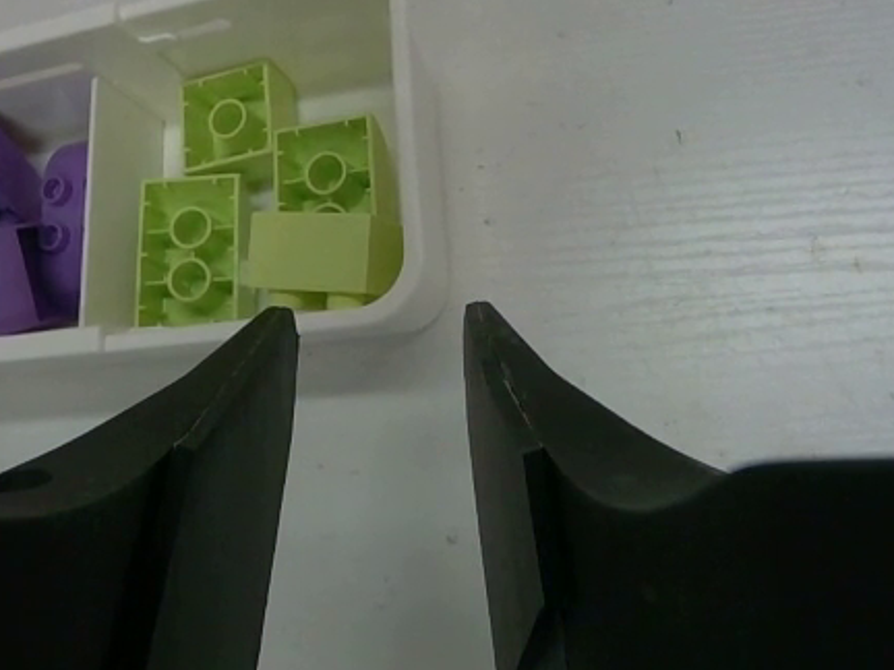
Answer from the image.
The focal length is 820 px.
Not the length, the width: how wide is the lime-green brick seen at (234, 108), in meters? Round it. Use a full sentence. For the lime-green brick seen at (234, 108), the width is 0.04 m.
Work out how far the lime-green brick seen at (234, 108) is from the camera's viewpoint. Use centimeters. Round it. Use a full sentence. The lime-green brick seen at (234, 108) is at a depth of 26 cm.
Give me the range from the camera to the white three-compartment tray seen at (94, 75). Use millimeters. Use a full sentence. The white three-compartment tray seen at (94, 75) sits 253 mm from the camera.
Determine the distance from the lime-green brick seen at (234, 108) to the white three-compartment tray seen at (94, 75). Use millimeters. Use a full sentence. The distance from the lime-green brick seen at (234, 108) to the white three-compartment tray seen at (94, 75) is 45 mm.
